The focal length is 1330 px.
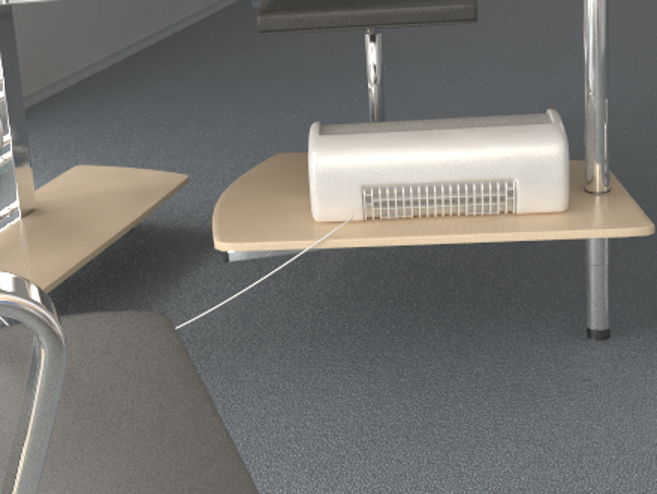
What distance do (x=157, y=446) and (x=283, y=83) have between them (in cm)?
365

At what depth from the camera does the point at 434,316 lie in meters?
2.63

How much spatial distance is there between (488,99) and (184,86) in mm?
1113

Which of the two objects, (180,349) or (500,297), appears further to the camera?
(500,297)

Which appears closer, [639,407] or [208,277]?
[639,407]

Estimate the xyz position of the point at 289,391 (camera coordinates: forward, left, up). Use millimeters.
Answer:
(2357, 70, -251)

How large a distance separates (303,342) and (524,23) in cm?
311

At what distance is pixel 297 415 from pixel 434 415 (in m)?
0.23

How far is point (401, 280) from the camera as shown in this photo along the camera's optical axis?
2821 mm

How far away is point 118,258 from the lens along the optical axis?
304cm

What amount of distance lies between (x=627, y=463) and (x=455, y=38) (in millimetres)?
3279

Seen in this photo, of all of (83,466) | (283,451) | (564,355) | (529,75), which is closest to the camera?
(83,466)

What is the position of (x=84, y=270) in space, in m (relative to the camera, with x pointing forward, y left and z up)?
(2.98, 0.55, -0.05)

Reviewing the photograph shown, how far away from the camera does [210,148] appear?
3872mm

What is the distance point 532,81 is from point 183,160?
4.24 feet

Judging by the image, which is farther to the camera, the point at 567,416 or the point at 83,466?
the point at 567,416

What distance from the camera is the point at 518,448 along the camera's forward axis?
214cm

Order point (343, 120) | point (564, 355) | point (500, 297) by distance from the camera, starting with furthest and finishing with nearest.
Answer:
point (343, 120) > point (500, 297) > point (564, 355)

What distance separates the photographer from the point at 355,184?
228 cm

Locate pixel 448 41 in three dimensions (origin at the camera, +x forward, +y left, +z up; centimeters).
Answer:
(512, -46, 79)

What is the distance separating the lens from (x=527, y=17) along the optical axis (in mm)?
5466

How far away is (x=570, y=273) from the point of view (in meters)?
2.81

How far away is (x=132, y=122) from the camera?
4231 millimetres
